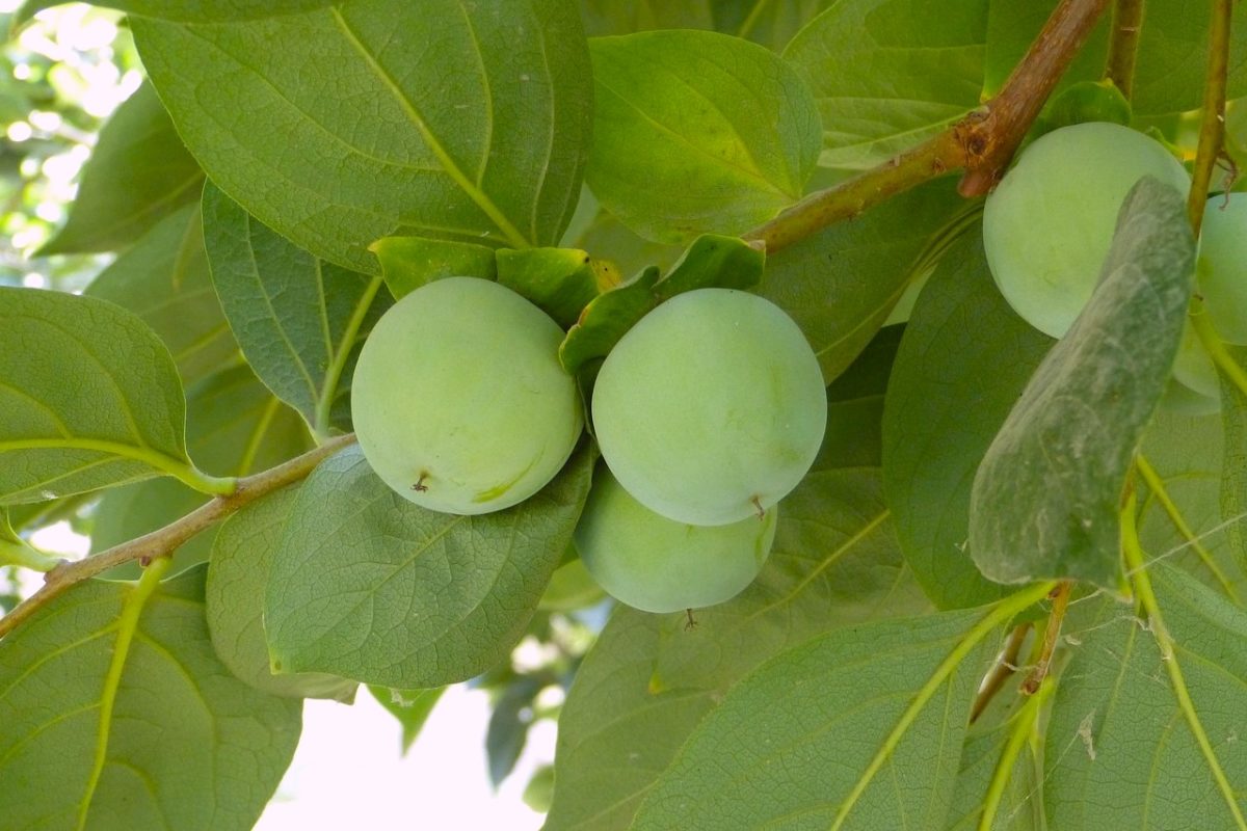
Operator: how far the green persimmon located at (710, 406) from the brown twig located at (1049, 637)
In inches, please. Leave out the unit.
Robot: 4.2
Operator: how long is the green leaf located at (1086, 409) actually, not in the image
In inches, please. Leave out the unit.
Robot: 2.9
Operator: teleop here, will the green persimmon located at (710, 406) fit between the pads at 3 inches open?
Robot: Yes.
Operator: Compared to 0.84 inches, is the pale green fruit skin located at (466, 397) wider?
Robot: Yes.
